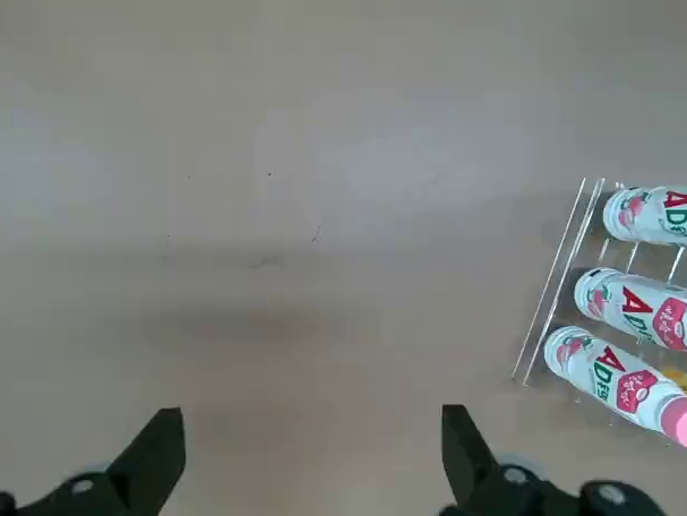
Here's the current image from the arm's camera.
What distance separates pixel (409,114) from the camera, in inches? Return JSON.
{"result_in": 22.0}
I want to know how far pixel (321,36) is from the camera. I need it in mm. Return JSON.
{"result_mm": 546}
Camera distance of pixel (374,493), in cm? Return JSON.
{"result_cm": 61.7}
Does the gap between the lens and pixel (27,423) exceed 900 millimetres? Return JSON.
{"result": false}
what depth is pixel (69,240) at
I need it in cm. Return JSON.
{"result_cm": 57.0}
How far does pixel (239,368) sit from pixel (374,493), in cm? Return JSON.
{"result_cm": 26.1}
